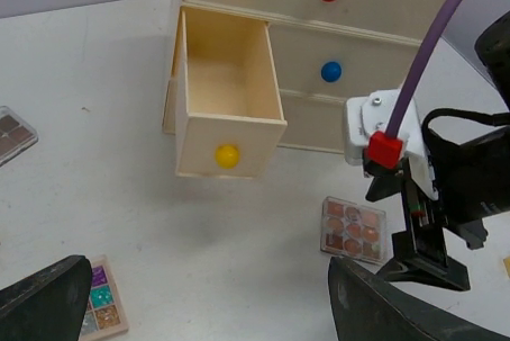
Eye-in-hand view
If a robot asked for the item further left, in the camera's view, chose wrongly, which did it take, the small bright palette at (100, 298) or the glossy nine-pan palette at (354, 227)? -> The glossy nine-pan palette.
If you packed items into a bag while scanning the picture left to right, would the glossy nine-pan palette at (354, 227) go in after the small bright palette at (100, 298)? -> Yes.
